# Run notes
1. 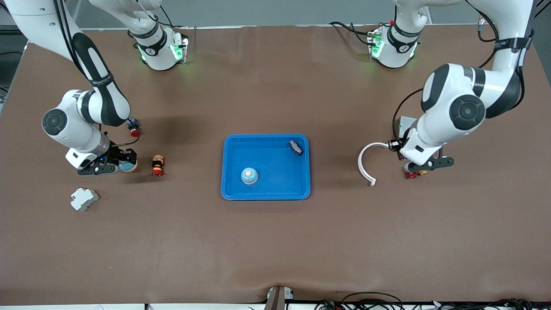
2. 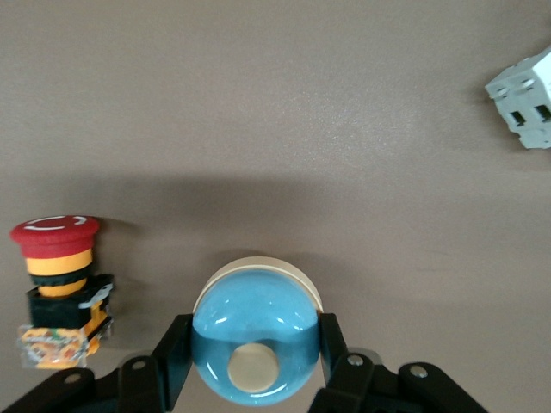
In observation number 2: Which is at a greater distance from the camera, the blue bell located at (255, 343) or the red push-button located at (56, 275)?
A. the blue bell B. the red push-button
B
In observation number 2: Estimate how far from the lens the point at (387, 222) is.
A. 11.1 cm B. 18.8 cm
B
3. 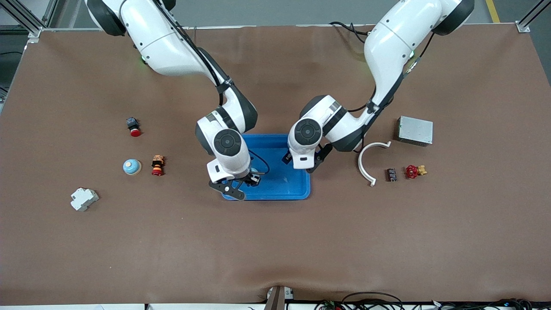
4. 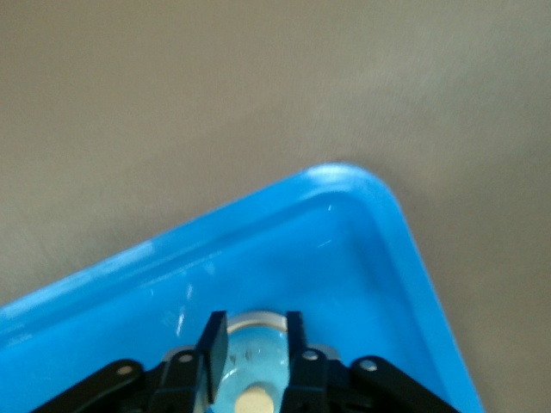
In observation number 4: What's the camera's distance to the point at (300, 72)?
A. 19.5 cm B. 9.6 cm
A
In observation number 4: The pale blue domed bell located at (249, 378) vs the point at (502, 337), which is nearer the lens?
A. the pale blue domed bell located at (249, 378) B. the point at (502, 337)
A
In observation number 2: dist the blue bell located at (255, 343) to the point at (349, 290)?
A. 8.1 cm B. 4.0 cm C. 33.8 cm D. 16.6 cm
A
